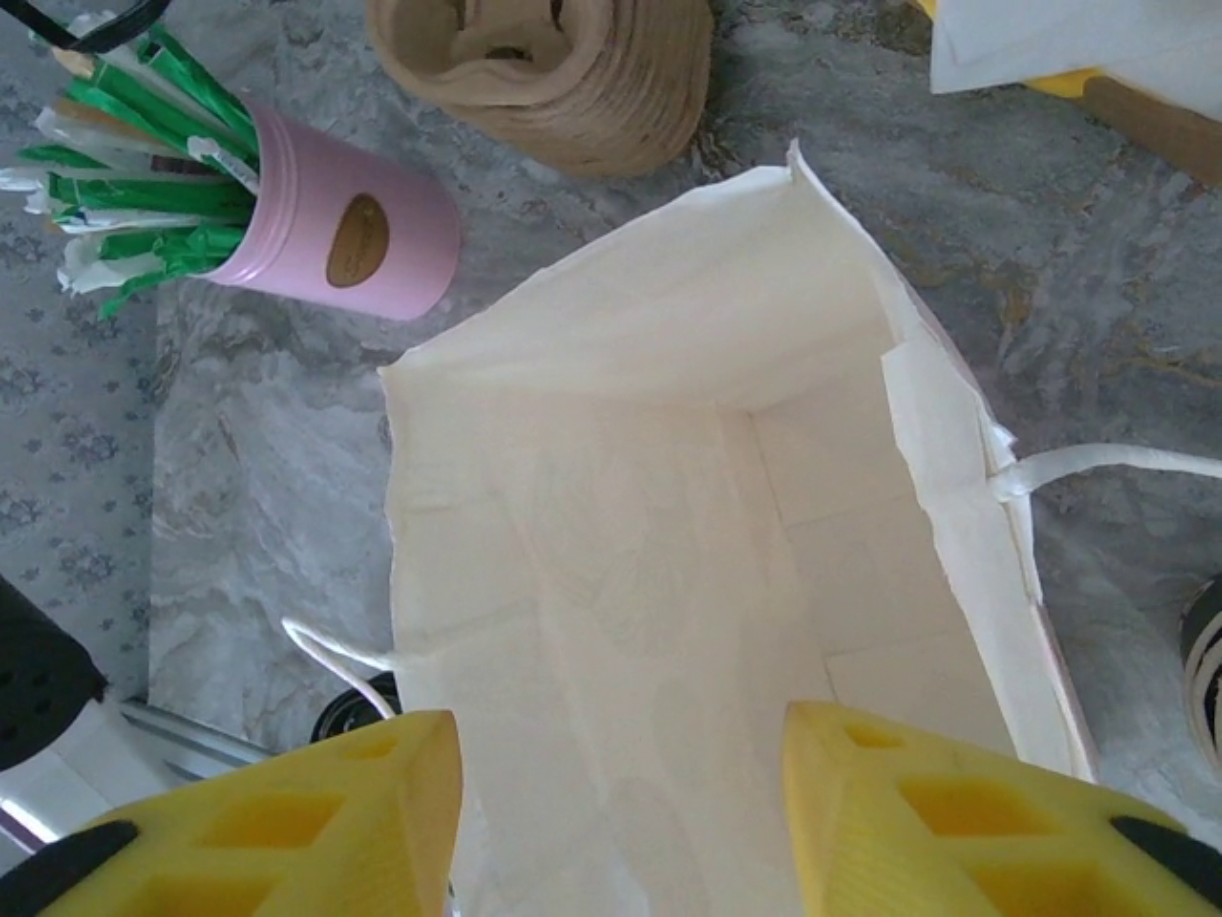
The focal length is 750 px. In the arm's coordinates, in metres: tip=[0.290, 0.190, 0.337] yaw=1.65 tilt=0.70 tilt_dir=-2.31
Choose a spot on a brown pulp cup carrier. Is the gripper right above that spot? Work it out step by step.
Brown pulp cup carrier: at (592, 85)
Going straight down, the gripper lands at: (940, 552)
Gap right in the image ≈ -0.110 m
Gap up in the image ≈ 0.202 m
Image right, in the arm's axes = (cos(yaw), sin(yaw)) = (cos(1.65), sin(1.65)) = (-0.079, 0.997)
Image up, in the arm's axes = (-sin(yaw), cos(yaw)) = (-0.997, -0.079)
Move = gap right × image right + gap up × image up = -0.110 × (-0.079, 0.997) + 0.202 × (-0.997, -0.079) = (-0.193, -0.126) m
New position = tip + move = (0.290, 0.190) + (-0.193, -0.126) = (0.097, 0.064) m
Distance to move = √((-0.193)² + (-0.126)²) = 0.230 m
Lined up (within 0.02 m)? 0.230 ≥ 0.02, so no
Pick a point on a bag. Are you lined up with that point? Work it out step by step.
Bag: at (711, 488)
Going straight down, the gripper lands at: (940, 552)
Gap right in the image ≈ -0.090 m
Gap up in the image ≈ 0.033 m
Image right, in the arm's axes = (cos(yaw), sin(yaw)) = (cos(1.65), sin(1.65)) = (-0.079, 0.997)
Image up, in the arm's axes = (-sin(yaw), cos(yaw)) = (-0.997, -0.079)
Move = gap right × image right + gap up × image up = -0.090 × (-0.079, 0.997) + 0.033 × (-0.997, -0.079) = (-0.026, -0.092) m
New position = tip + move = (0.290, 0.190) + (-0.026, -0.092) = (0.264, 0.098) m
Distance to move = √((-0.026)² + (-0.092)²) = 0.096 m
Lined up (within 0.02 m)? 0.096 ≥ 0.02, so no
